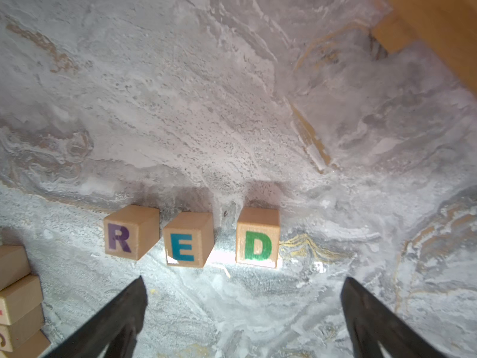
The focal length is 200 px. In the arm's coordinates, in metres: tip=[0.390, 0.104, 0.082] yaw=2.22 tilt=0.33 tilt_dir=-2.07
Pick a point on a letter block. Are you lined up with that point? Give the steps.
Letter block: pixel (259, 221)
Going straight down, the gripper lands at: (250, 244)
Error right in the image ≈ 0.005 m
Error up in the image ≈ 0.014 m
Image right, in the arm's axes = (cos(yaw), sin(yaw)) = (cos(2.22), sin(2.22)) = (-0.605, 0.797)
Image up, in the arm's axes = (-sin(yaw), cos(yaw)) = (-0.797, -0.605)
Move = error right · image right + error up · image up = 0.005 · (-0.605, 0.797) + 0.014 · (-0.797, -0.605) = (-0.014, -0.004) m
Target = tip + move = (0.390, 0.104) + (-0.014, -0.004) = (0.376, 0.100) m
Length of the move = √((-0.014)² + (-0.004)²) = 0.015 m
Lined up (within 0.02 m)? 0.015 < 0.02, so yes
